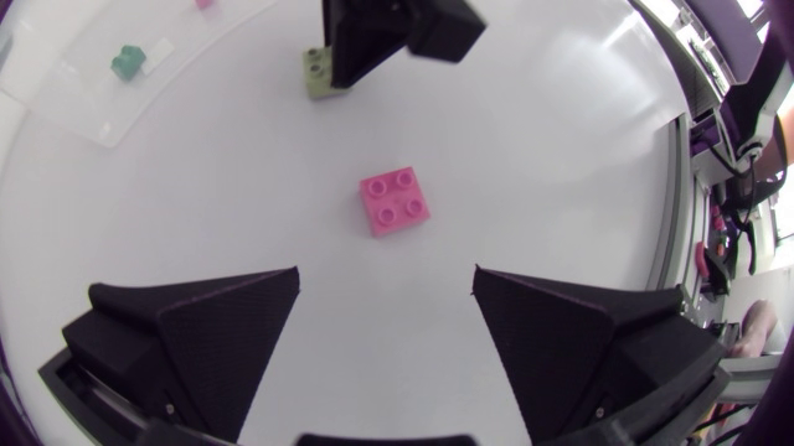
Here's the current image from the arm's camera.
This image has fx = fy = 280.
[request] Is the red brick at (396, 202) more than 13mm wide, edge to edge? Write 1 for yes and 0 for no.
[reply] 1
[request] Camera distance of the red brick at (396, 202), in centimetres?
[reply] about 15.4cm
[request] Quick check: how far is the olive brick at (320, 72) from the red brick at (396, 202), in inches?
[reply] about 3.9in
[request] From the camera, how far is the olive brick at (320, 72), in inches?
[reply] about 6.6in
